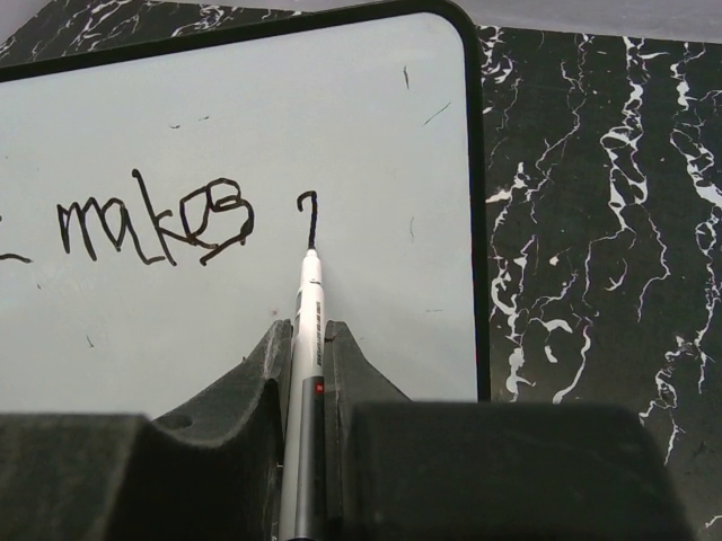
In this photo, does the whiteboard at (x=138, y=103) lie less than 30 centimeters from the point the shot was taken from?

Yes.

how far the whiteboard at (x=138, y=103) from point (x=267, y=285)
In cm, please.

Roughly 9.1 centimeters in a straight line.

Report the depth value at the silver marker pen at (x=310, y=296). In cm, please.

That's 16.8 centimeters.

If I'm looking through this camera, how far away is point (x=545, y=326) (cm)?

Close to 30.4 centimeters.

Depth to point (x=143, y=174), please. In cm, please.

It's roughly 20.1 centimeters from the lens.

